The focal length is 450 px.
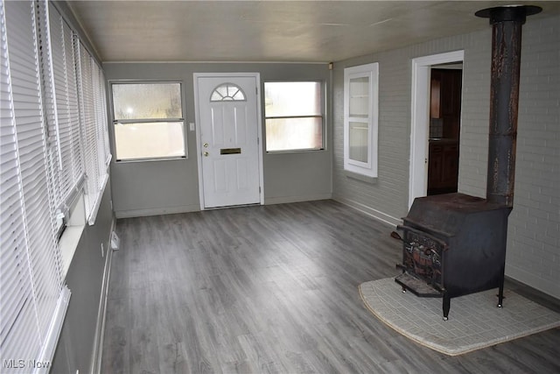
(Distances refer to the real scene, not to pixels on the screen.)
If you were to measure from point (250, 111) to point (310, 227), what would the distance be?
2256 mm

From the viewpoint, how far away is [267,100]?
7273 mm

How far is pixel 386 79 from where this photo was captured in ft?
19.3

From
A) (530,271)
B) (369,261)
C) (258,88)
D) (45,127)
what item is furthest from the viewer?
(258,88)

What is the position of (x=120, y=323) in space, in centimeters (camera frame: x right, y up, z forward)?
(-122, -105, 344)

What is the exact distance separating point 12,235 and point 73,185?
5.08 ft

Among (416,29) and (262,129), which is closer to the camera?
(416,29)

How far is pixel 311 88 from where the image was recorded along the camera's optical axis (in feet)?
24.6

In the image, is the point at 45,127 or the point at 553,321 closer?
the point at 45,127

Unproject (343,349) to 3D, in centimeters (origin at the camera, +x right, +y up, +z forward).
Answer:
(42, -109, 300)

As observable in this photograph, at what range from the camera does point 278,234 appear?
5766 millimetres

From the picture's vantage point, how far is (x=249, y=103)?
7152 millimetres

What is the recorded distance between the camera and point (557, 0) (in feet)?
9.92

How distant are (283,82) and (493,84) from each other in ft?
14.4

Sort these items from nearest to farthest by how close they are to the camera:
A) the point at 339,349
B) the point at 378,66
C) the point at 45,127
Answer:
1. the point at 45,127
2. the point at 339,349
3. the point at 378,66

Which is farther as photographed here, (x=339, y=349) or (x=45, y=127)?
(x=339, y=349)

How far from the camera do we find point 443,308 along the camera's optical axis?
3.33 metres

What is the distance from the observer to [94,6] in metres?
2.93

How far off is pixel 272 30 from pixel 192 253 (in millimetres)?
2577

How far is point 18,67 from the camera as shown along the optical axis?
1.47 metres

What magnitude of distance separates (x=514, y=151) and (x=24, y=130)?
124 inches

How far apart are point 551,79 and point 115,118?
5454 millimetres

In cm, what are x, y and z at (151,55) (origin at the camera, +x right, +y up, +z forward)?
(-166, 170, 581)
